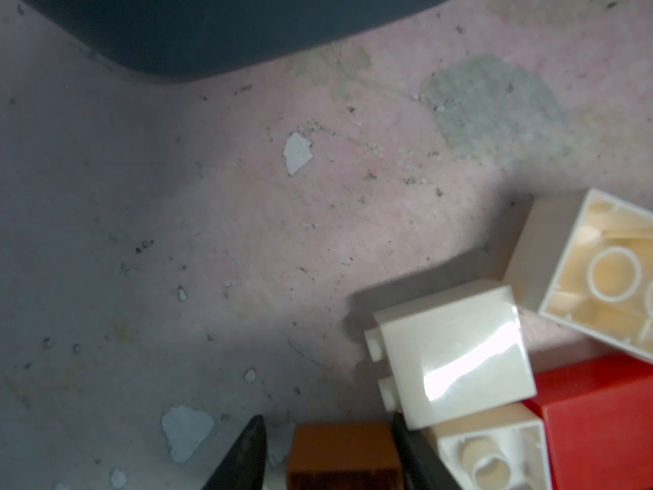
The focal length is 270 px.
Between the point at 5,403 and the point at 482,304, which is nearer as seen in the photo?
the point at 482,304

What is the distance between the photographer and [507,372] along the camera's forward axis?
0.07 m

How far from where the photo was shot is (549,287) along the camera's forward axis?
0.07 metres

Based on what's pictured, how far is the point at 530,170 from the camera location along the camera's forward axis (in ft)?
0.29

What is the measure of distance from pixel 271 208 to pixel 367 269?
0.04 m

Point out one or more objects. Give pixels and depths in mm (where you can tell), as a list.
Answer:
- white lego (454, 352): 75 mm
- teal tub (200, 38)
- brown brick (342, 455): 76 mm

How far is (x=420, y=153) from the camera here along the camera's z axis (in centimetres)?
9.1

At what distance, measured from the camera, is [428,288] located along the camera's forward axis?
9.1cm

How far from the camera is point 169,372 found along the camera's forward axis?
0.309 feet

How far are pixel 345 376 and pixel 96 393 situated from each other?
0.09 meters

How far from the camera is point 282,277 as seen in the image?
0.09 metres

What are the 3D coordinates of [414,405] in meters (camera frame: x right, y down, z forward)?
(0.025, 0.043, 0.076)

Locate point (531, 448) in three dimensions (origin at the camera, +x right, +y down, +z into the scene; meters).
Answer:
(0.061, 0.056, 0.076)

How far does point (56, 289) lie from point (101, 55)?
0.07 meters

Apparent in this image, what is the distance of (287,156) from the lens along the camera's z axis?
3.63 inches

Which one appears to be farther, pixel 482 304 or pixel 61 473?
pixel 61 473

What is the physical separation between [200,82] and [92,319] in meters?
0.08
